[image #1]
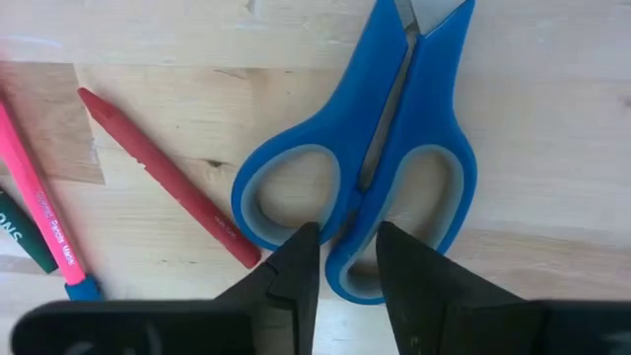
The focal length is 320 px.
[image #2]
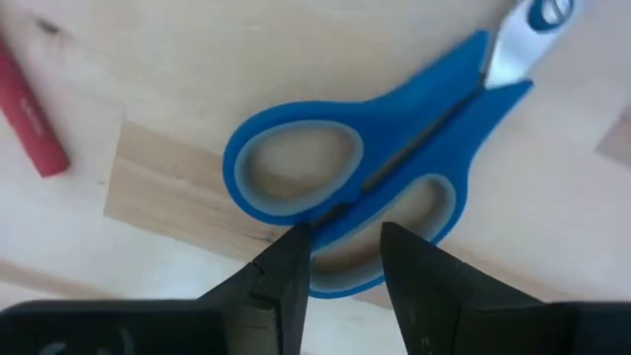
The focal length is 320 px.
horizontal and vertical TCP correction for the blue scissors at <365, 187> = 0.005 m to the right, 0.017 m up.
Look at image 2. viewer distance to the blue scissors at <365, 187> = 0.103 m.
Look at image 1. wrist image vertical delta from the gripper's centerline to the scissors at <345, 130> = 0.036 m up.
